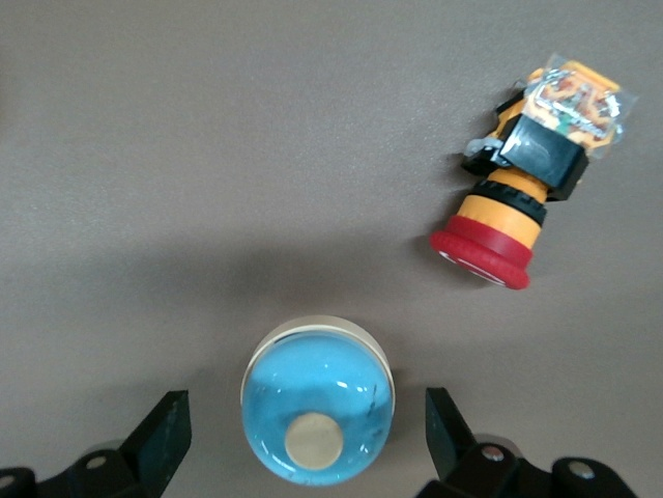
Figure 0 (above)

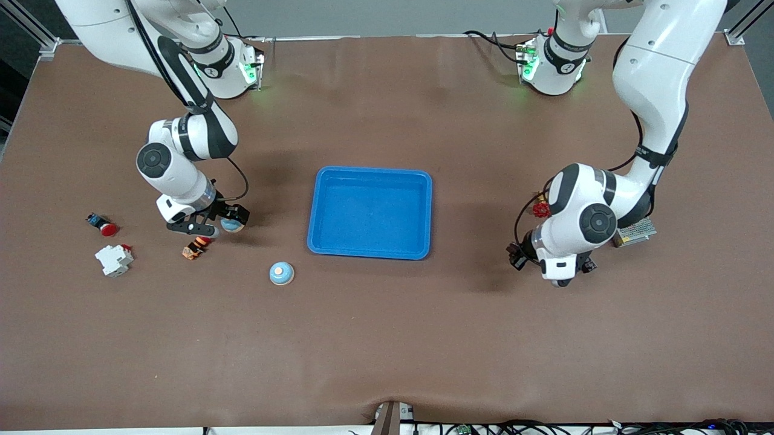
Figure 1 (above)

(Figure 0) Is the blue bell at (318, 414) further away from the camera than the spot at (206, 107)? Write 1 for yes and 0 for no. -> 0
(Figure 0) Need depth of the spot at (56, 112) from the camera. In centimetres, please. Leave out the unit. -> 16.3
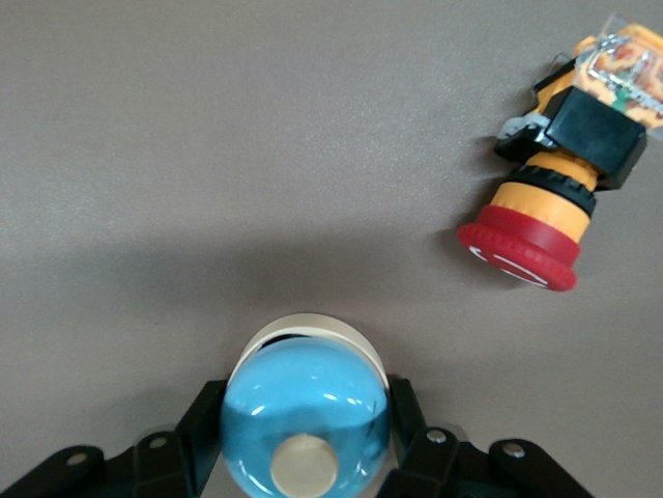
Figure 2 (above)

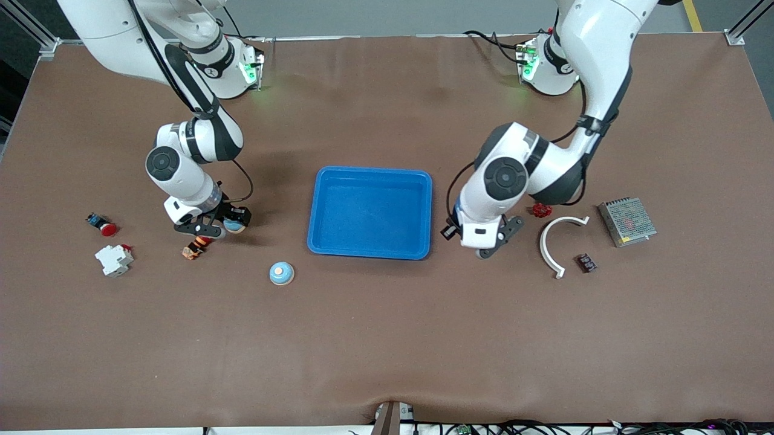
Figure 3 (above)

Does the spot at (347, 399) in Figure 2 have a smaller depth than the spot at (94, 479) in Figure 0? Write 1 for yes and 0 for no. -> 0
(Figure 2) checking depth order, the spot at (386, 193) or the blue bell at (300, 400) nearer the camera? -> blue bell at (300, 400)
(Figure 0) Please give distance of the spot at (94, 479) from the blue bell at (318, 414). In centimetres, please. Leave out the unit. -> 6.4
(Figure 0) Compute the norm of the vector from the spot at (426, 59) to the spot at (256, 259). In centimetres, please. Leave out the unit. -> 10.5
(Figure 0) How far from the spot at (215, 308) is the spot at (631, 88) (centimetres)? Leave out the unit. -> 19.0
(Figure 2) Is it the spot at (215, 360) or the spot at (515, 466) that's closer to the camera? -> spot at (515, 466)
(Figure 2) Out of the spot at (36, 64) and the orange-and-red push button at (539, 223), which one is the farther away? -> spot at (36, 64)
